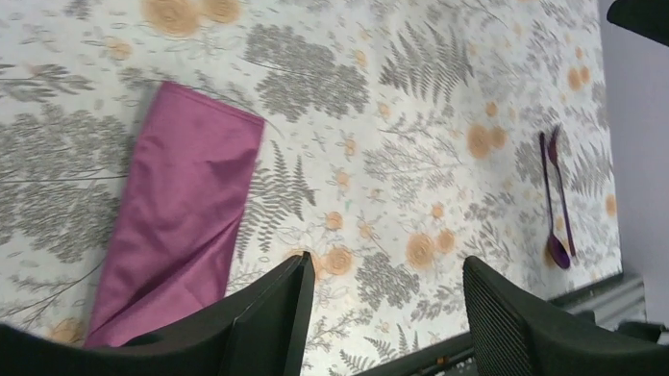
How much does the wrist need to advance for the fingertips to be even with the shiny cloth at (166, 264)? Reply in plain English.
The forward distance from the fingertips along the approach axis to the shiny cloth at (166, 264) is 8.0 centimetres.

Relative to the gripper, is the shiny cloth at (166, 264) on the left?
Yes.

